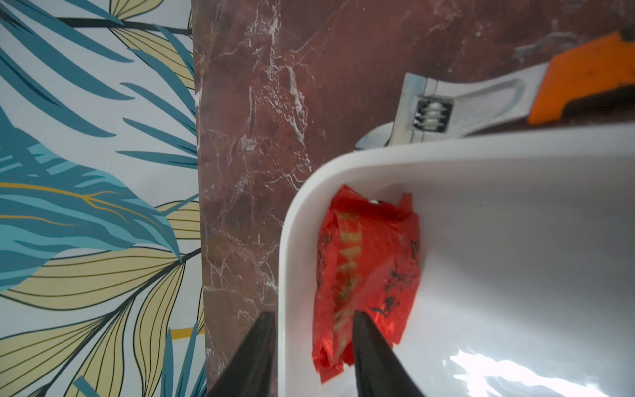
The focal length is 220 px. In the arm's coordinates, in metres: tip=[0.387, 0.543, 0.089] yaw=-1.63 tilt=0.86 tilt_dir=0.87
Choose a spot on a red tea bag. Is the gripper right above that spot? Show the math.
Red tea bag: at (369, 273)
Where the gripper would land: (333, 310)
Offset right in the image ≈ 0.013 m
Offset up in the image ≈ 0.017 m
Image right, in the arm's axes = (cos(yaw), sin(yaw)) = (cos(-1.63), sin(-1.63)) = (-0.059, -0.998)
Image up, in the arm's axes = (-sin(yaw), cos(yaw)) = (0.998, -0.059)
Move = offset right × image right + offset up × image up = 0.013 × (-0.059, -0.998) + 0.017 × (0.998, -0.059) = (0.016, -0.014) m
New position = tip + move = (0.387, 0.543) + (0.016, -0.014) = (0.403, 0.529) m
Distance to move = √(0.016² + (-0.014)²) = 0.021 m
Lined up (within 0.02 m)? 0.021 ≥ 0.02, so no
